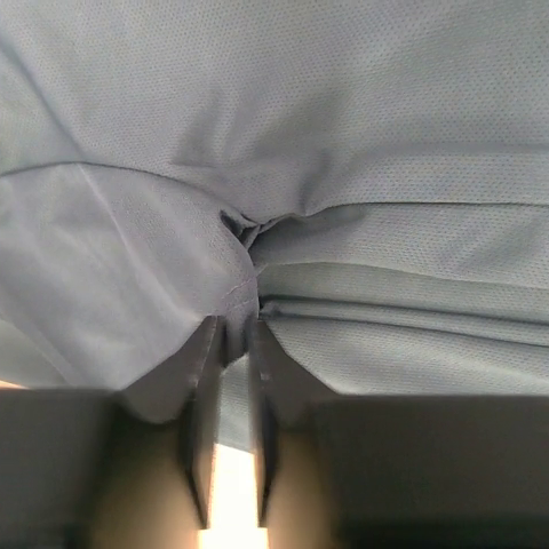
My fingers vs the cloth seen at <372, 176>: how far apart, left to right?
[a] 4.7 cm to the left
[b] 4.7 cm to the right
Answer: b
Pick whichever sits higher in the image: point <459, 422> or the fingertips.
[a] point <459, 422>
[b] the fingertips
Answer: b
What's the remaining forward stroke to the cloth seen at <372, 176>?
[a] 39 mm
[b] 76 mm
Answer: a
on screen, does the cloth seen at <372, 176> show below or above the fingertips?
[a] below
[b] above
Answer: b
